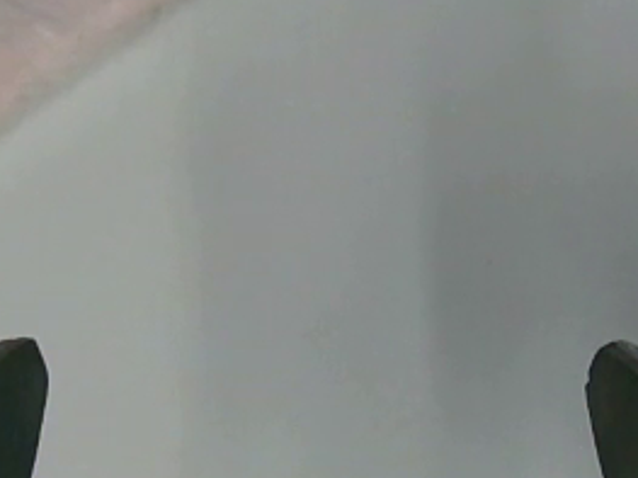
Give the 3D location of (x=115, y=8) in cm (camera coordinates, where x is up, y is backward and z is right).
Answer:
(7.8, -32.3, -6.9)

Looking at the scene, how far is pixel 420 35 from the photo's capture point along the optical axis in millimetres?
305

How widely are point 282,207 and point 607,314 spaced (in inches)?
4.38

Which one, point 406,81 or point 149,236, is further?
point 149,236

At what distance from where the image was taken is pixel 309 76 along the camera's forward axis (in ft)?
1.050

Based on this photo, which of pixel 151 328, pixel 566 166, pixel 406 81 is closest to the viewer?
pixel 566 166

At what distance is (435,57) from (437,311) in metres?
0.081

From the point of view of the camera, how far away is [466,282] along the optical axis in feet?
0.967

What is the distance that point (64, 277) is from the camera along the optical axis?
1.171ft

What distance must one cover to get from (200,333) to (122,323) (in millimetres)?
33

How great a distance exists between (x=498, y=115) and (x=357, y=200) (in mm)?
53

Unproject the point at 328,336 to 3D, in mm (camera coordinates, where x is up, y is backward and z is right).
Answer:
(-32, -313, 3)

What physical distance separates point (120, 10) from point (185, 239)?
0.081m

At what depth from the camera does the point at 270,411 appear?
0.320 meters

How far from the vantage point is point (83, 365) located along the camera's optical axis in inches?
13.84

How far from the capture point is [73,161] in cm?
35.7

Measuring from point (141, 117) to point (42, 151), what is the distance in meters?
0.047

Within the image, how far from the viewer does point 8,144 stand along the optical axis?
371 millimetres

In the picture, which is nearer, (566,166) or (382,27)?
(566,166)

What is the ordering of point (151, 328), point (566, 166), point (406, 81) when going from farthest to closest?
1. point (151, 328)
2. point (406, 81)
3. point (566, 166)

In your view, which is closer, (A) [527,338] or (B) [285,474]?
(A) [527,338]

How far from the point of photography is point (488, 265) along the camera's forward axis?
293 mm

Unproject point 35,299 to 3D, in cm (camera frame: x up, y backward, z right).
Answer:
(-2.3, -36.2, -10.8)
